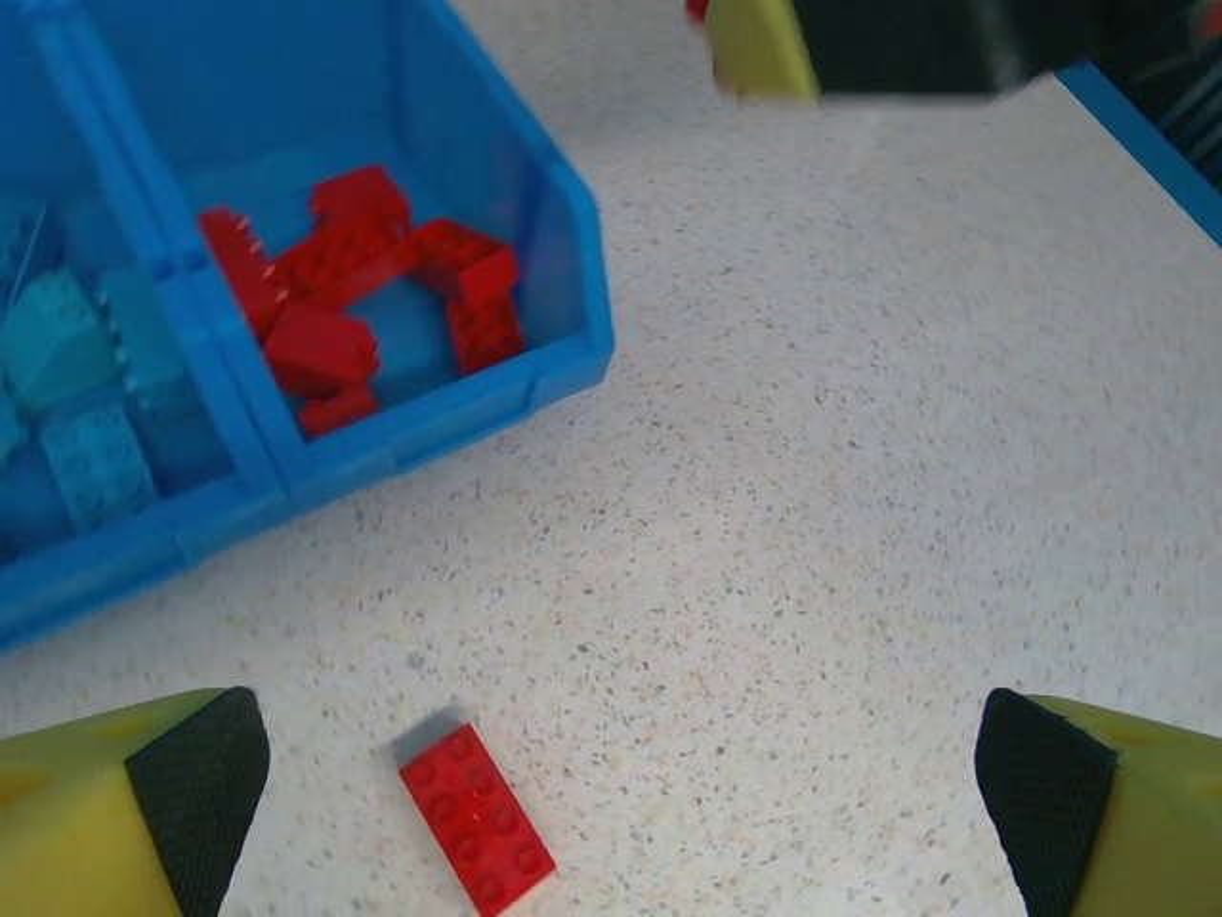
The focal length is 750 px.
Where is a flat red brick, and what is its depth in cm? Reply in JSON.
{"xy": [478, 818], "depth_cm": 27.6}
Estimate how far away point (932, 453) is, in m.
0.418
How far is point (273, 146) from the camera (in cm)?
41.4
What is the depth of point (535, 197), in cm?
32.1
